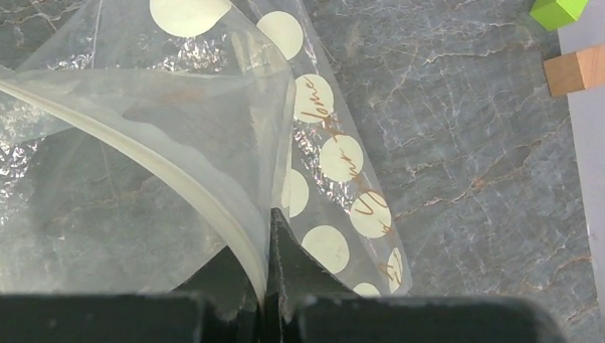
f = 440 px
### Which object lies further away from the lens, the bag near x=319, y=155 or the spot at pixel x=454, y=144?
the spot at pixel x=454, y=144

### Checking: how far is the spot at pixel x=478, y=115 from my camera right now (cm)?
34.3 cm

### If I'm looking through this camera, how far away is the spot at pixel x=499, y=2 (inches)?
13.9 in

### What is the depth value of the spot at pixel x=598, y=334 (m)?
0.380 m

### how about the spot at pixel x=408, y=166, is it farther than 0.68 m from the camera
no

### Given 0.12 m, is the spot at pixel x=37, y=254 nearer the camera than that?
no

